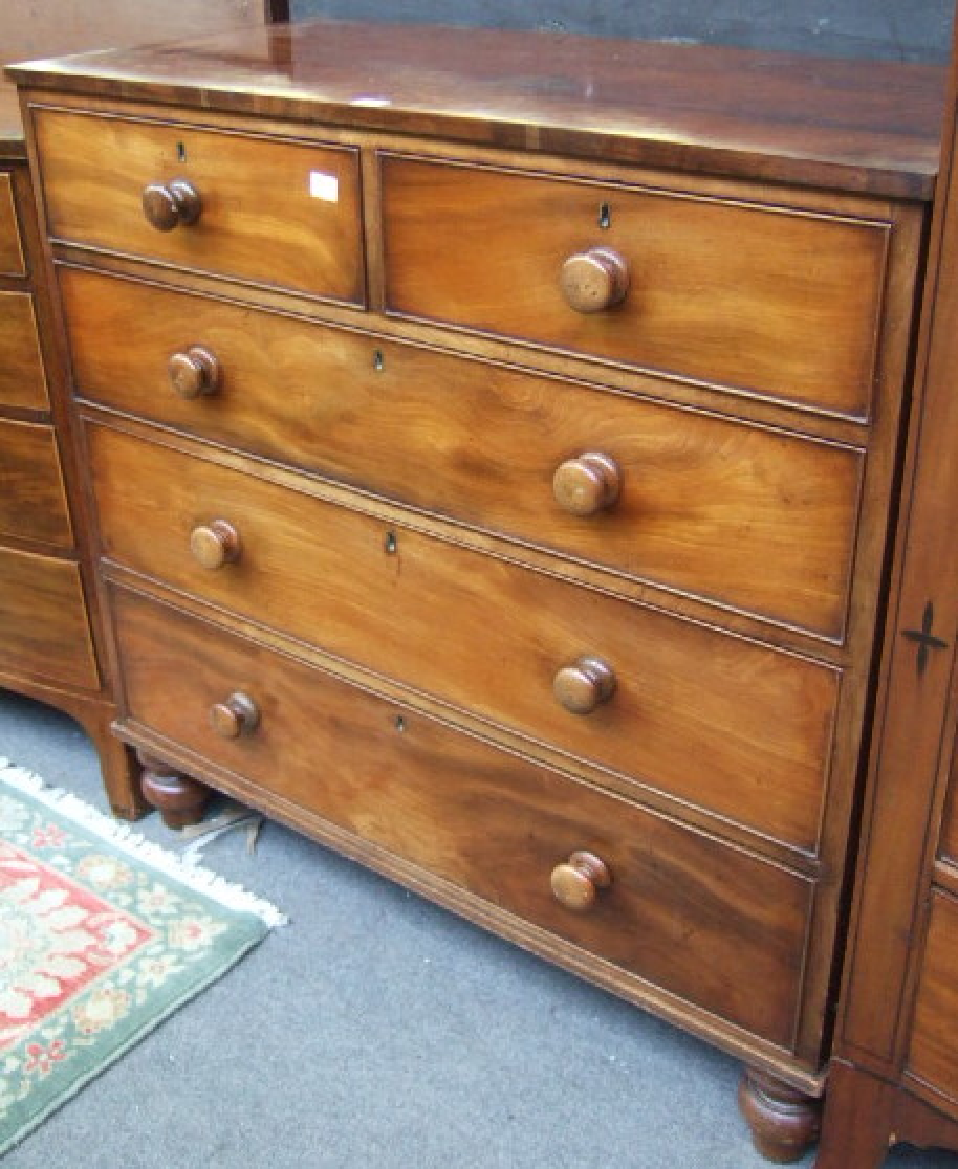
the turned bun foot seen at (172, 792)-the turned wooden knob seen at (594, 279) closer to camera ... the turned wooden knob
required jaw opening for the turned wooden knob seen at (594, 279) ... 6 cm
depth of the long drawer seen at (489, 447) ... 233 cm
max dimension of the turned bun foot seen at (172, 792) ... 12 cm
